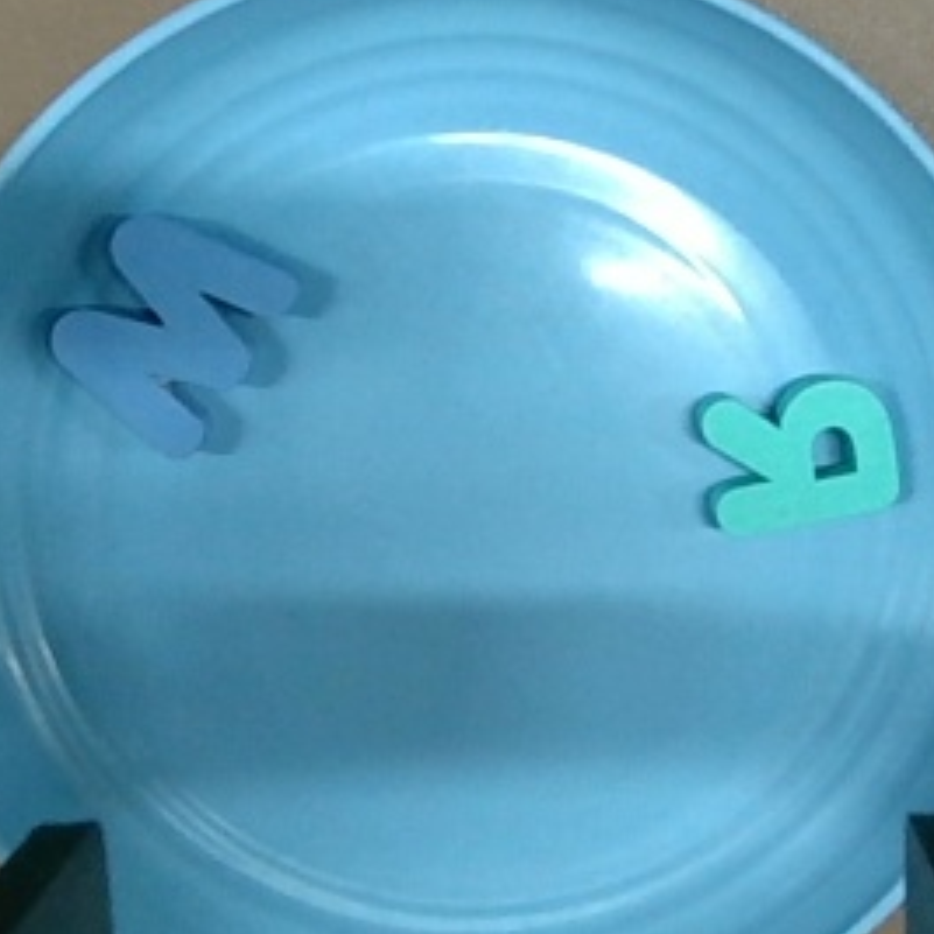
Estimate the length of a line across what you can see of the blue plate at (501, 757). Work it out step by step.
True size ≈ 19.4 cm
Edge pixels: (58, 106), (885, 911)
Size in pixels = √((885 − 58)² + (911 − 106)²) = 1154 px
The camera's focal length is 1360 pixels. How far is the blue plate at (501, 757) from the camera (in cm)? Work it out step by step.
Distance from the camera = focal length × true size ÷ size in pixels = 1360 × 19.4 ÷ 1154 = 22.9 cm
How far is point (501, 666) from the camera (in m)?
0.250
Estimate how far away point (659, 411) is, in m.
0.247
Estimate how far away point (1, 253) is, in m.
0.219
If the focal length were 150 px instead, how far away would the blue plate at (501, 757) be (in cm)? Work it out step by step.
Distance from the camera = focal length × true size ÷ size in pixels = 150 × 19.4 ÷ 1154 = 2.5 cm
